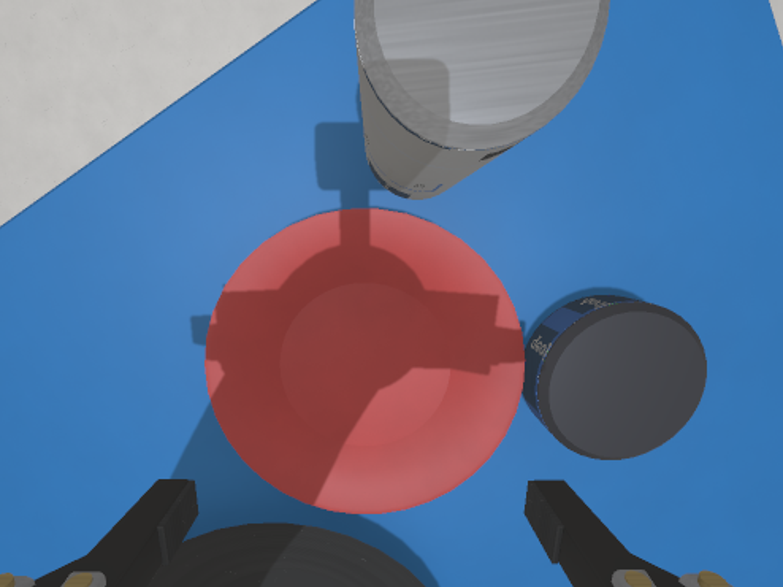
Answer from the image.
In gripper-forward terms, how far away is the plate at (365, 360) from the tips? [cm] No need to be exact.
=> 12
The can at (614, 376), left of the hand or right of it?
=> right
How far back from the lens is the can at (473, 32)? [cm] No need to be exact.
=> 8
